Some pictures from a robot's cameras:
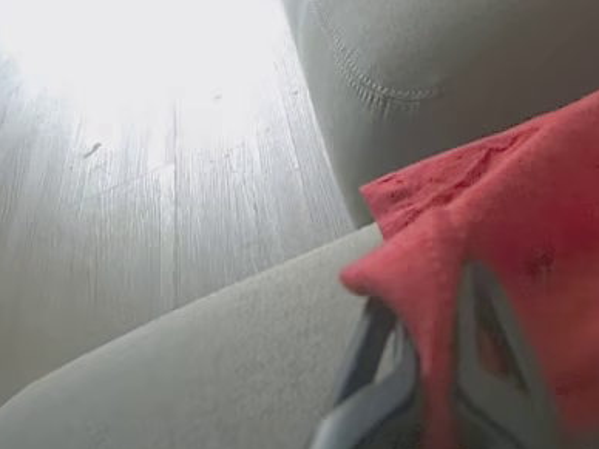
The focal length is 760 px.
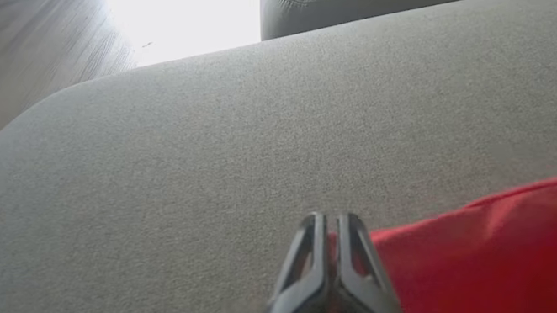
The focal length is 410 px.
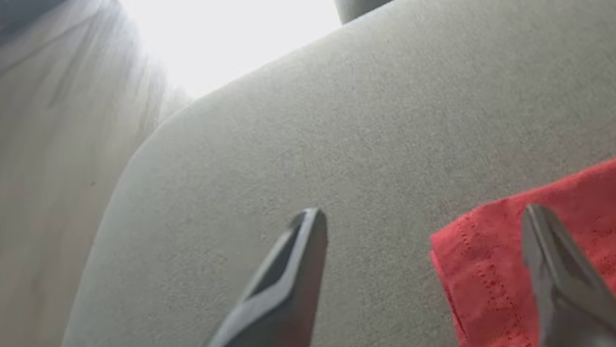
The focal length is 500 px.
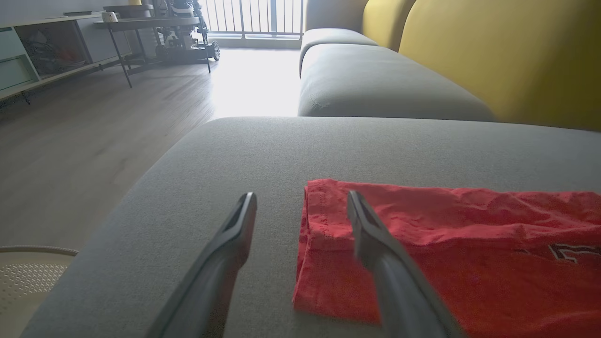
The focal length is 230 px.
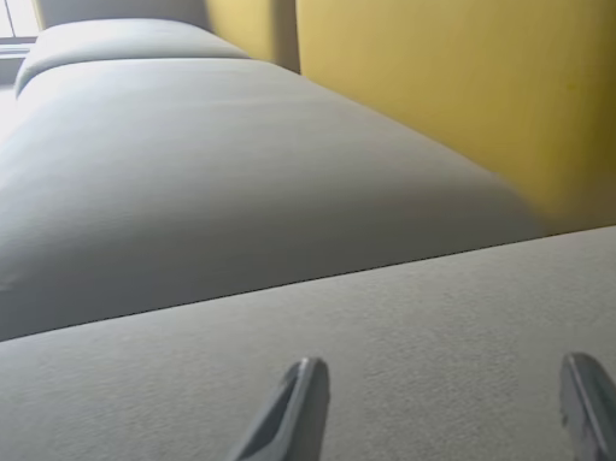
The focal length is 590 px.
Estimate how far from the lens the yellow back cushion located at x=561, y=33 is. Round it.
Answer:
61 centimetres.
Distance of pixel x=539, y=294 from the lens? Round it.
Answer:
32 centimetres.
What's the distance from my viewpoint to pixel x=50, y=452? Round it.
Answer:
25 centimetres.
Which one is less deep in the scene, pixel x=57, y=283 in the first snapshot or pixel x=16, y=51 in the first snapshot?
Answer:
Pixel x=57, y=283 in the first snapshot.
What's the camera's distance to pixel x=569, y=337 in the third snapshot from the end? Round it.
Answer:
7 centimetres.
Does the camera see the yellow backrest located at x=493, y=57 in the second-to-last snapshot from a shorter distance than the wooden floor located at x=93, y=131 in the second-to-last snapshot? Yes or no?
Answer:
Yes.
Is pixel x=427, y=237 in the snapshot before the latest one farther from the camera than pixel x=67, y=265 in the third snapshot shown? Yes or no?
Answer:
No.
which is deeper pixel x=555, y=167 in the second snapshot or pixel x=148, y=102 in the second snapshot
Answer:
Pixel x=148, y=102 in the second snapshot.
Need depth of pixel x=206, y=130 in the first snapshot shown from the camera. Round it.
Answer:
120 centimetres.
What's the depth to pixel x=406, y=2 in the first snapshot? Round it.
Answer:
49 centimetres.
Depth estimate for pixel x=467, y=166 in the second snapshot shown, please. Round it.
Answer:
17 centimetres.
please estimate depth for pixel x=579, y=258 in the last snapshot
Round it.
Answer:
36 centimetres.
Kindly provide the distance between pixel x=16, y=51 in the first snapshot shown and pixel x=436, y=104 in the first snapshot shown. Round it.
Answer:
152 centimetres.
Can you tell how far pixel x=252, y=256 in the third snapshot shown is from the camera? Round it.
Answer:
27 centimetres.
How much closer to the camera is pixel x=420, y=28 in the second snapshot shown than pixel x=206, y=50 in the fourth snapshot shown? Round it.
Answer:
211 centimetres.
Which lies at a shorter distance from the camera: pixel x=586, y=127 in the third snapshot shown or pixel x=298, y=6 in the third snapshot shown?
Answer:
Pixel x=586, y=127 in the third snapshot shown.
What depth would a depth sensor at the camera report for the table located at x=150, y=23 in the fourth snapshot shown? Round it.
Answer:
174 centimetres.
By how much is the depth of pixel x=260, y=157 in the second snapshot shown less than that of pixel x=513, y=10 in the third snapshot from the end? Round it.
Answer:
8 centimetres.
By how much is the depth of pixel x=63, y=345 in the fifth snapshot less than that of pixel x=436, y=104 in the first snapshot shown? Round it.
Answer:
12 centimetres.
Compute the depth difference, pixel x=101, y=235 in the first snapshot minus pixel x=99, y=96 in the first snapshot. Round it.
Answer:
-32 centimetres.
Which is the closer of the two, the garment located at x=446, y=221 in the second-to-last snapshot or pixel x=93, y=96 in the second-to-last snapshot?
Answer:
The garment located at x=446, y=221 in the second-to-last snapshot.
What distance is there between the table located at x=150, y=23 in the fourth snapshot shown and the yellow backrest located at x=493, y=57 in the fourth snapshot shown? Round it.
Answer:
219 centimetres.
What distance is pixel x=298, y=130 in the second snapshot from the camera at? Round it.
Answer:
22 centimetres.
